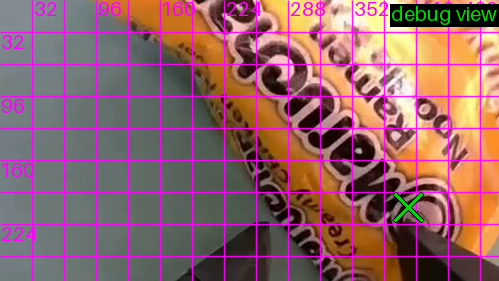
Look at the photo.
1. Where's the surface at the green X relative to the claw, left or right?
Right
